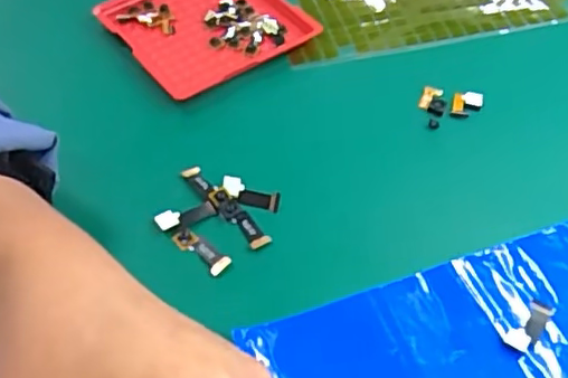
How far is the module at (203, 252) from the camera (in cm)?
29.6
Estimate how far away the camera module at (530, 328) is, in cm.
27.3
